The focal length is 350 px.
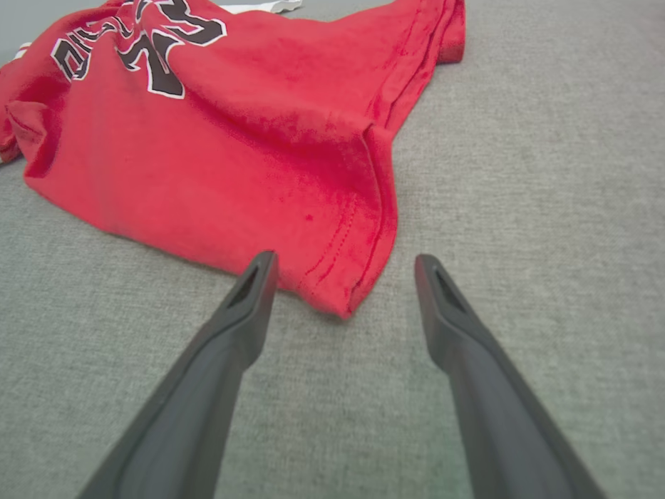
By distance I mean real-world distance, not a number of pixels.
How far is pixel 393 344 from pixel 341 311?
2.0 cm

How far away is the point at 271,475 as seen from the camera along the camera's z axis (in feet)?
0.32

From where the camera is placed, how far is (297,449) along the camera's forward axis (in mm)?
100

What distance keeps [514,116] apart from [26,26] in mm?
1037

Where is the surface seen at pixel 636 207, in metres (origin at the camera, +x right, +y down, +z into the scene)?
(0.112, -0.016, 0.119)

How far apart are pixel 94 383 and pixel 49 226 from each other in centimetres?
8.9

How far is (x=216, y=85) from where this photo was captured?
0.17 m

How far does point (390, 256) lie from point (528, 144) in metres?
0.08

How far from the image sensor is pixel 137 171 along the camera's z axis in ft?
0.53

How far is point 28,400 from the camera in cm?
12.2

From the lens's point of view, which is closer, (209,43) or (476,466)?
(476,466)

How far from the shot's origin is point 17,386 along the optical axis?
0.414 feet

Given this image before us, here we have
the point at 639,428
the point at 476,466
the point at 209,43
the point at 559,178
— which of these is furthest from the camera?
the point at 209,43

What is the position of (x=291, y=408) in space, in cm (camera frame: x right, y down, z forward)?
(-1.2, 4.8, 10.5)

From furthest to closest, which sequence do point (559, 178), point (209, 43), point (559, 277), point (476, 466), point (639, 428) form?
point (209, 43)
point (559, 178)
point (559, 277)
point (639, 428)
point (476, 466)

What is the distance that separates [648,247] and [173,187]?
0.605 feet

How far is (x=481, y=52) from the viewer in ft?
0.65

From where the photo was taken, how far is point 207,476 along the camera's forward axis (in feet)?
0.20

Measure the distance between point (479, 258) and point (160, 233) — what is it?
0.401 ft

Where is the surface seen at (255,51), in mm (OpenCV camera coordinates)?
(-45, -116, 203)

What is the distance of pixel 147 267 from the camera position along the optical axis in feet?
0.47

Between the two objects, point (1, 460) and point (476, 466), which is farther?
point (1, 460)

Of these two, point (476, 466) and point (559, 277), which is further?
point (559, 277)
